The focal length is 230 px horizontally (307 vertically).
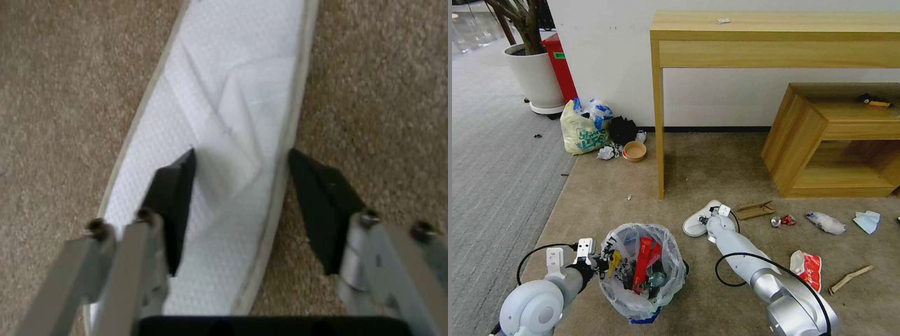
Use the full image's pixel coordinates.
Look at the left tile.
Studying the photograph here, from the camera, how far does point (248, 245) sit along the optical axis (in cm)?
13.1

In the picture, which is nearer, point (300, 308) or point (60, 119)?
point (300, 308)

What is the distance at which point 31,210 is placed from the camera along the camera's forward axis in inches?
7.26

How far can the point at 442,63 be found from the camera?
11.2 cm

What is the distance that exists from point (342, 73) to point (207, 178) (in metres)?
0.09

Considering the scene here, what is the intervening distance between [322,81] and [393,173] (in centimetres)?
5.1

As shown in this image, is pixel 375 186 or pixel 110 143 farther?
pixel 110 143

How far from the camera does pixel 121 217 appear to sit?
0.15 meters

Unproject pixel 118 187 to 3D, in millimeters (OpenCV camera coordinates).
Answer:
(-76, 11, 161)

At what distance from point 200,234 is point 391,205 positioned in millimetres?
103

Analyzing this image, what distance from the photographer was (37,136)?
0.19 metres

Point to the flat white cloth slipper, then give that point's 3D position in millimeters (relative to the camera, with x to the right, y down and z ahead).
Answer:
(224, 140), at (0, -12, 134)

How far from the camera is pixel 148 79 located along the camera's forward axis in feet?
0.55

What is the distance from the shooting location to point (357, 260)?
76 mm

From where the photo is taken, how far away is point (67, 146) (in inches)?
7.17

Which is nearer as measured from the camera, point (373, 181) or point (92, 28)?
point (373, 181)

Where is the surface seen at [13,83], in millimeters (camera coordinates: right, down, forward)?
(-192, -58, 204)

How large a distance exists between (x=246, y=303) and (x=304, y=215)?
2.12 inches
